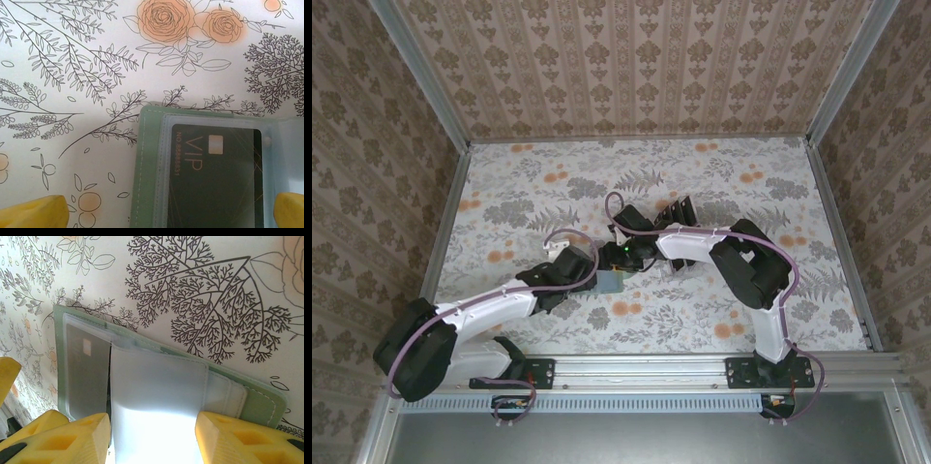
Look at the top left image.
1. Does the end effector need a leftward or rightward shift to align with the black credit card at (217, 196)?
Right, I think.
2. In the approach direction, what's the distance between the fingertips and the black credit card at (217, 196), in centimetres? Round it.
Around 2cm forward.
